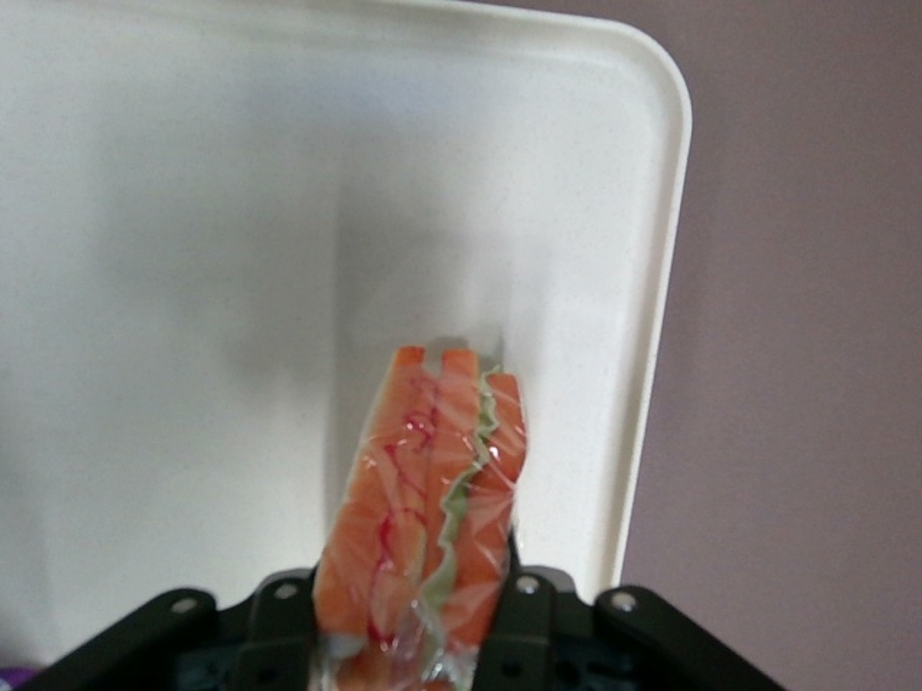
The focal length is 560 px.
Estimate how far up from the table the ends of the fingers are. around 2.5 inches
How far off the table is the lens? around 8.2 inches
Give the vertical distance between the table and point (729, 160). around 0.0 inches
